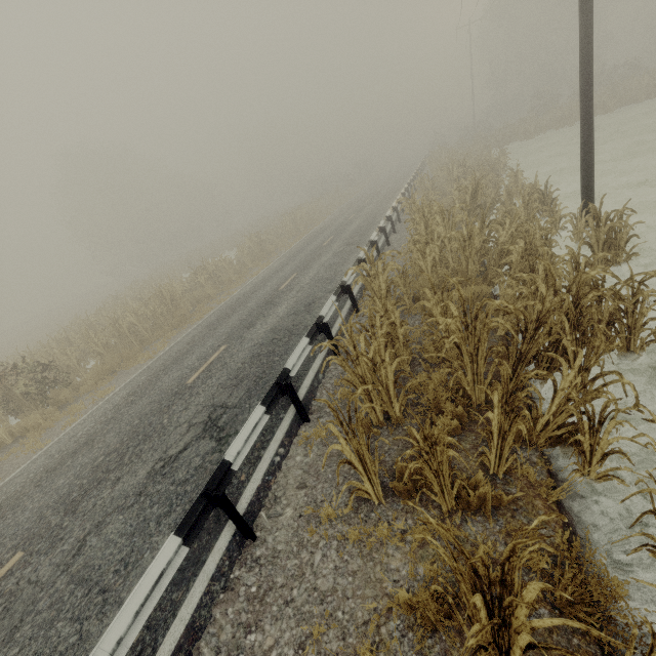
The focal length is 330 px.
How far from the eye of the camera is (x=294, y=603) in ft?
11.0

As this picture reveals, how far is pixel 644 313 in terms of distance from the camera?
4559 mm

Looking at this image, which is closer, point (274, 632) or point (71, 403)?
point (274, 632)

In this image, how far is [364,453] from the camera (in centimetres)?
348

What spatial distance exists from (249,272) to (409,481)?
18.7 meters

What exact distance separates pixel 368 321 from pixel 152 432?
5.17m

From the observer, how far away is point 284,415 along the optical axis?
5.93 m

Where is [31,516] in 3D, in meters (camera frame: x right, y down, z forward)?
(-5.32, 3.37, 5.88)

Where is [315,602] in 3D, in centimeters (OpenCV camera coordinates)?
(-13, 276, 330)

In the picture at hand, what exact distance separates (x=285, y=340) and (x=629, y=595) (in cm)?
720

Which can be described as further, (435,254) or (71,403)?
(71,403)

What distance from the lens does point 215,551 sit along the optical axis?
402 cm

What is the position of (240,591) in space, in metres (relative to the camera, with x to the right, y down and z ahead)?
(-0.97, 2.92, 3.63)

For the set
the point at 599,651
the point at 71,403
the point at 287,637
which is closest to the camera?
the point at 599,651

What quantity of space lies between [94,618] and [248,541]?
1838 millimetres

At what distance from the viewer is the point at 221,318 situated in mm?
12789

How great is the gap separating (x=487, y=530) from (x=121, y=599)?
4.24 meters

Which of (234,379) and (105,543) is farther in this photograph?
(234,379)

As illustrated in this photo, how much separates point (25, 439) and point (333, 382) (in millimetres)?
9768

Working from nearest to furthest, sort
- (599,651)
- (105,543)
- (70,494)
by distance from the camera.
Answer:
(599,651) → (105,543) → (70,494)
